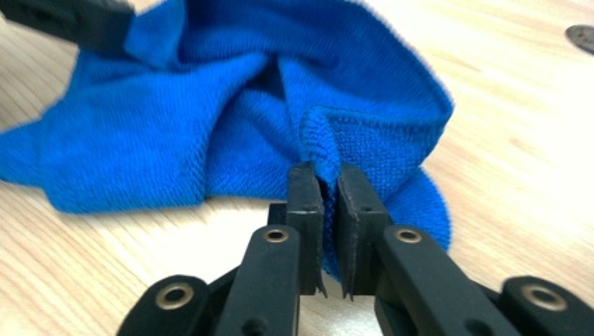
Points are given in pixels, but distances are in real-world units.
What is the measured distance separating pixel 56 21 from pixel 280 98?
93mm

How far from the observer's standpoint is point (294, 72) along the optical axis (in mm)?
155

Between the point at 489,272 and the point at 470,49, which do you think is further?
the point at 470,49

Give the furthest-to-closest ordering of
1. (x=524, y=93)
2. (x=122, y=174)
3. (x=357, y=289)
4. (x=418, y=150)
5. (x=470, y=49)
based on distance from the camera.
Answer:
1. (x=470, y=49)
2. (x=524, y=93)
3. (x=122, y=174)
4. (x=418, y=150)
5. (x=357, y=289)

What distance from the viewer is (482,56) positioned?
223 mm

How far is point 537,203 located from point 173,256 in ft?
0.578

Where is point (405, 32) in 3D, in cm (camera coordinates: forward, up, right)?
(23.6, 10.5, 8.5)

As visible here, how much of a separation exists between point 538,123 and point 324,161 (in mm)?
168

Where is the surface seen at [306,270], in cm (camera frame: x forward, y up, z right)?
(7.7, -2.6, 0.2)

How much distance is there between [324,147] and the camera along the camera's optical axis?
0.319 ft

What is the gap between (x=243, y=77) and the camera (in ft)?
0.515

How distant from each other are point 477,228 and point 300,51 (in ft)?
0.415

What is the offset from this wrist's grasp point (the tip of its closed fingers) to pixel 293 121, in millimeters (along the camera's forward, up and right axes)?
(17, 26, -10)

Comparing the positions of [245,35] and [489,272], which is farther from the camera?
[245,35]

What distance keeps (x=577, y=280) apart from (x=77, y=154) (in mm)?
224

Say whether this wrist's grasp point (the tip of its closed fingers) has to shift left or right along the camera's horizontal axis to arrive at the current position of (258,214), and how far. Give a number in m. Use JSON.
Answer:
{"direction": "left", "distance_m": 0.026}

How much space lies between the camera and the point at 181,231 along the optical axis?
0.135 metres

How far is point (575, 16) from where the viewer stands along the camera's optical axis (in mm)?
263

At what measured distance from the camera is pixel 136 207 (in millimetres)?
134

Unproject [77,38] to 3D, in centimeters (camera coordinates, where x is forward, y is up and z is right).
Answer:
(11.6, 5.0, -8.4)

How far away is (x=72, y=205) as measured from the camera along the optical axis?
0.128m

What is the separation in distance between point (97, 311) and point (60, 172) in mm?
59

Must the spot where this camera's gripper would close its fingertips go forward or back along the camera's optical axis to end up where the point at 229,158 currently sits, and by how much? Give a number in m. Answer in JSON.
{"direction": "forward", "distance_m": 0.019}

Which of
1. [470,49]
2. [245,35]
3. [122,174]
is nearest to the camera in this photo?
[122,174]

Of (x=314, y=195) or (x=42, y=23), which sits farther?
(x=42, y=23)

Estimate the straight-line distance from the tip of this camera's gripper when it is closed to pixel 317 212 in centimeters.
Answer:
3.7

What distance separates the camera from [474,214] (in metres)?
0.147
